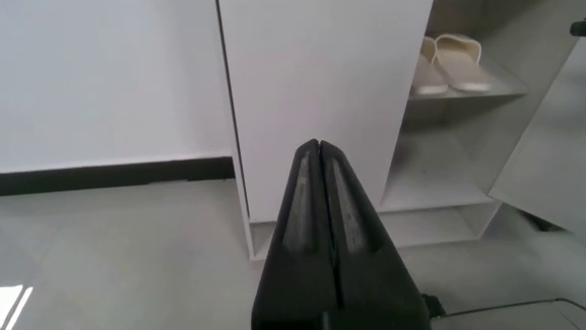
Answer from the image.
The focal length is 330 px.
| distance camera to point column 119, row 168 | 59.1cm. |
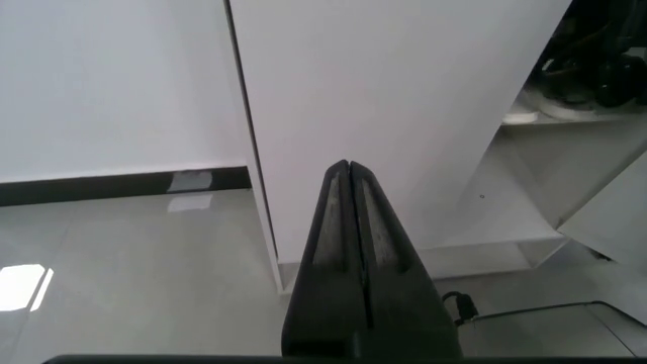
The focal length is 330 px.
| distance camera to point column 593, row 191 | 37.6cm. |
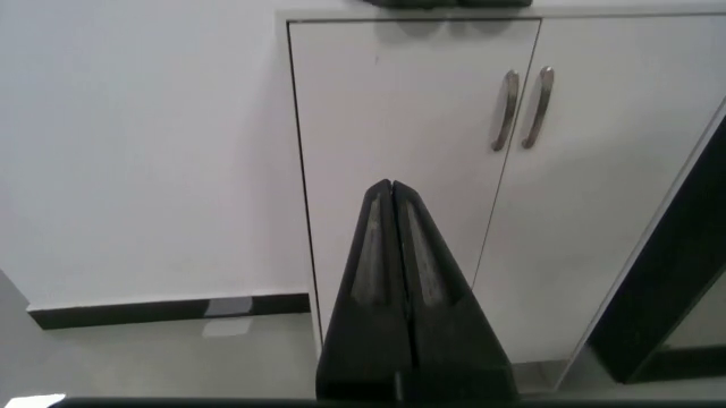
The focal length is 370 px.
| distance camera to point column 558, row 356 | 57.5cm. |
